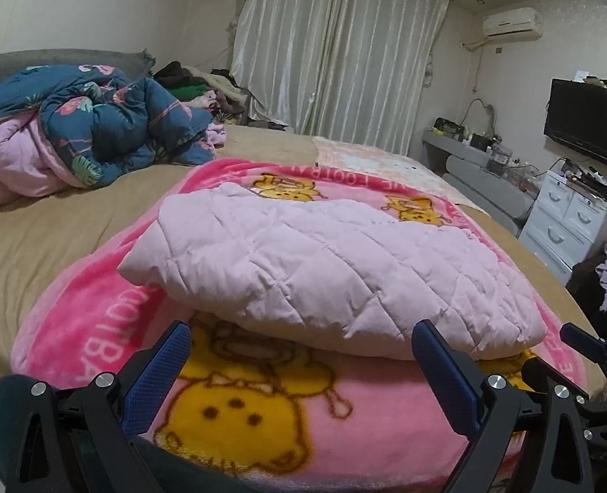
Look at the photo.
**Question:** what's the real distance the spot at (284, 479) to the spot at (368, 229)
Use metres.
**Answer:** 0.32 m

**Question:** Which one is deeper in the image, the spot at (363, 121) or the spot at (490, 158)?
**Answer:** The spot at (363, 121)

**Question:** How big is the depth gap between the spot at (289, 106) and the pink cartoon blanket near (255, 414) (metres)? Answer null if you can't see it.
**Answer:** 2.44 m

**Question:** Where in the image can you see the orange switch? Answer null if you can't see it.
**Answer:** null

